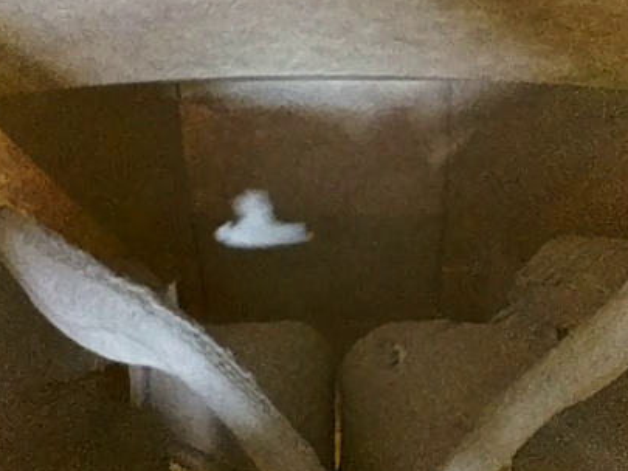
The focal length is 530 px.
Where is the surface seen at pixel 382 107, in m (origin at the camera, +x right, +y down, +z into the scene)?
(0.018, -0.034, 0.140)

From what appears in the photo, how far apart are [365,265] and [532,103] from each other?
67 mm

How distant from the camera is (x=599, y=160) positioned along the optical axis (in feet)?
0.453

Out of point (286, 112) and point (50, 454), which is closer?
point (50, 454)

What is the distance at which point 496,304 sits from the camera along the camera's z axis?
5.96 inches

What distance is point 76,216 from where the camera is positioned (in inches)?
6.04

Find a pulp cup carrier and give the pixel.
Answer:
[479, 400]

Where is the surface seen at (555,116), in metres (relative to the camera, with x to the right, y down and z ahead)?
(0.068, -0.033, 0.136)

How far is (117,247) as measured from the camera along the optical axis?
157 millimetres

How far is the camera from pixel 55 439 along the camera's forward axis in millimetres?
101

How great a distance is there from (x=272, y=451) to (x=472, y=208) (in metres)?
0.094

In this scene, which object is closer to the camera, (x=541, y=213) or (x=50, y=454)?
(x=50, y=454)

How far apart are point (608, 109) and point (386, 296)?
8.5cm

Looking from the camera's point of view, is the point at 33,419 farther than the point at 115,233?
No

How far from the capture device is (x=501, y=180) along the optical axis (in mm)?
143

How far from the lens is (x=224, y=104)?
0.142 meters

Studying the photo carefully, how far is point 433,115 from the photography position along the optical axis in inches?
5.51

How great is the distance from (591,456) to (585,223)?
0.070 m
